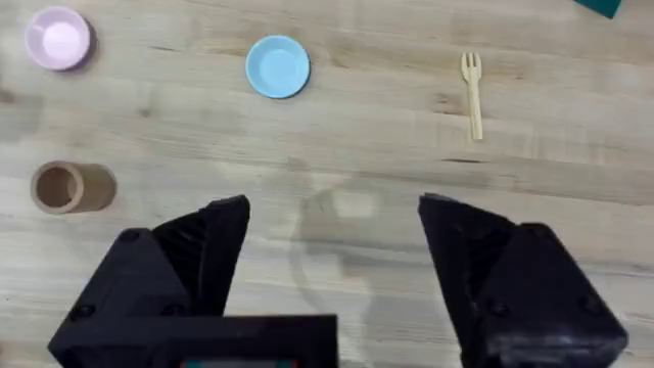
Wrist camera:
**Question:** Edge to edge, how wide is the container (cm)?
**Answer:** 5.4

**Question:** From where this photo was taken, how far away is the fork (cm)?
**Answer:** 47.9

